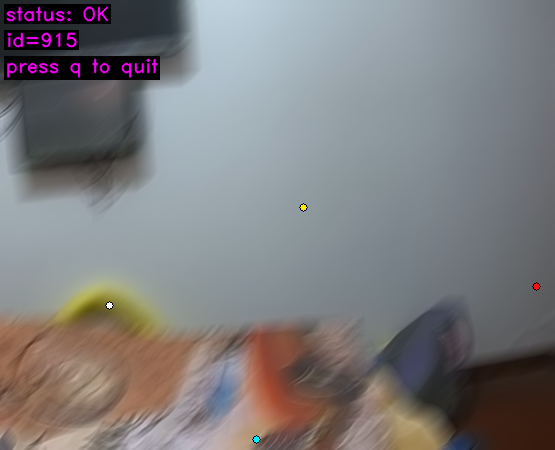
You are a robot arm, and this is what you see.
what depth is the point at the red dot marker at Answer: ~6.3 ft
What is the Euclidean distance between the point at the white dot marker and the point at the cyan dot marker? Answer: ~3.7 ft
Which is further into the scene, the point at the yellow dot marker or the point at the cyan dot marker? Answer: the point at the yellow dot marker
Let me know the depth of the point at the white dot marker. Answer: ~5.2 ft
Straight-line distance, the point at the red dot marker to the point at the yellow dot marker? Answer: ~3.5 ft
